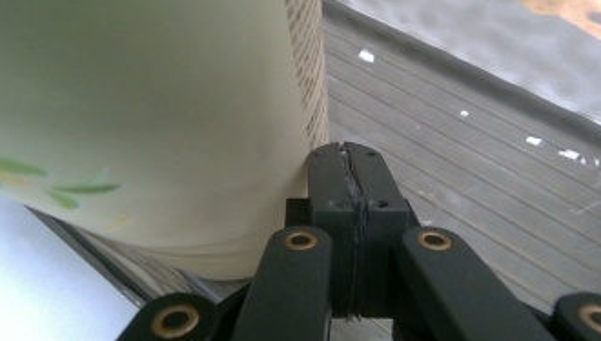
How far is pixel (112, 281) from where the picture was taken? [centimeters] 16.2 centimeters
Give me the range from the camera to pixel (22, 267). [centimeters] 16.8 centimeters
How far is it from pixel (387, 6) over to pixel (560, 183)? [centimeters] 10.9 centimeters
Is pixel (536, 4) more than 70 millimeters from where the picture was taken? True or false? true
